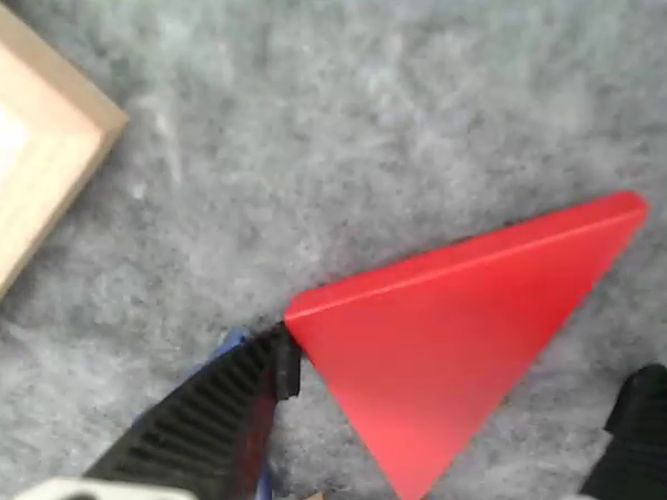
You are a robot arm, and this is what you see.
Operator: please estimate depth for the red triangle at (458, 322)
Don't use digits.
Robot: Four inches.
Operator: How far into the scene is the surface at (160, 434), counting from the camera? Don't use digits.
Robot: Three inches.
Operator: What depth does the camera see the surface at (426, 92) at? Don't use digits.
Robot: Four inches.
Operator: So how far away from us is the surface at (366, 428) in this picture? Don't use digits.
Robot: Five inches.
